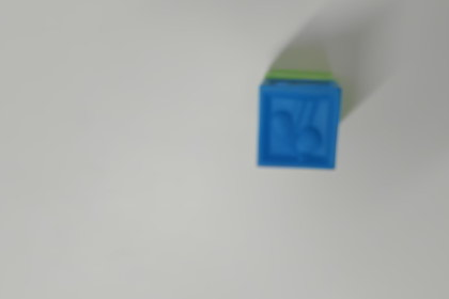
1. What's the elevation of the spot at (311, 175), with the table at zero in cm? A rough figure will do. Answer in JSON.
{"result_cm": 0}
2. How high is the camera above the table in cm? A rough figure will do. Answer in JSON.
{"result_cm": 46}
